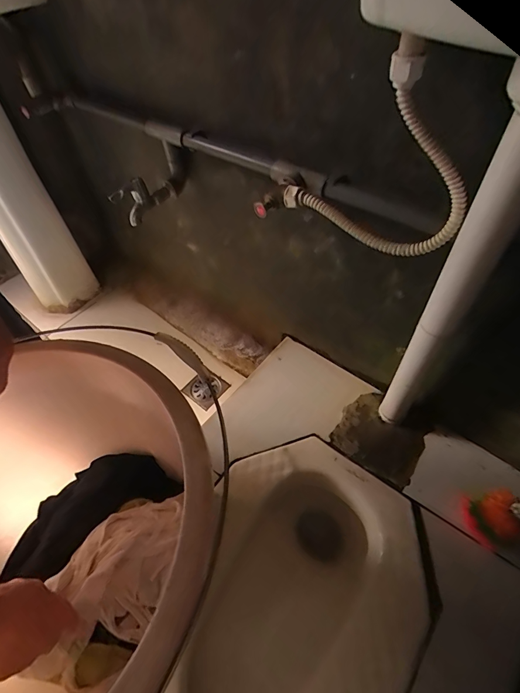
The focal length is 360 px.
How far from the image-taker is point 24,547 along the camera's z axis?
0.513 m

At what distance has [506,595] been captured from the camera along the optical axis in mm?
495

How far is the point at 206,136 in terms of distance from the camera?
0.582 m

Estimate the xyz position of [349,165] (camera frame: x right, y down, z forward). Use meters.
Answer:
(0.118, -0.237, 0.471)

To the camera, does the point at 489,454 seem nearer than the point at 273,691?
No

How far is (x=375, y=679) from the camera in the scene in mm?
479

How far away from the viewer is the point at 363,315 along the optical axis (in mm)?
636

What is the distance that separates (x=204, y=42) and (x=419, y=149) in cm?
34.7

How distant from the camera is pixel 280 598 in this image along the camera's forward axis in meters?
0.562

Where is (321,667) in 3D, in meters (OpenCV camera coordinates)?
(0.085, 0.445, 0.499)

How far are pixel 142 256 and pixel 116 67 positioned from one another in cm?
46.7

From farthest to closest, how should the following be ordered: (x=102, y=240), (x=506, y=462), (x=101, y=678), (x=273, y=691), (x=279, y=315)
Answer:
(x=102, y=240), (x=279, y=315), (x=506, y=462), (x=273, y=691), (x=101, y=678)

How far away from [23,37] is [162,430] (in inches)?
33.58

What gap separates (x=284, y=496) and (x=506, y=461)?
39.3 cm

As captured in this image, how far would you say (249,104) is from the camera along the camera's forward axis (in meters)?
0.513

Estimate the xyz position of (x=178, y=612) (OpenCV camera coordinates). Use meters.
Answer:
(-0.056, 0.181, 0.245)

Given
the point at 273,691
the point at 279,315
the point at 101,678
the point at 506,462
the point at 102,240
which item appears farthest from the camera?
the point at 102,240

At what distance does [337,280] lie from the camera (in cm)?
62.8

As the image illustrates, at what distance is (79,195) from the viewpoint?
1137 mm

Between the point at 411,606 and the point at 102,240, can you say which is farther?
the point at 102,240

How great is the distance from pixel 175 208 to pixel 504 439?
781mm

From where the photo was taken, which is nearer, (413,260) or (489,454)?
(413,260)

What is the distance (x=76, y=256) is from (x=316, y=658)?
1018 millimetres
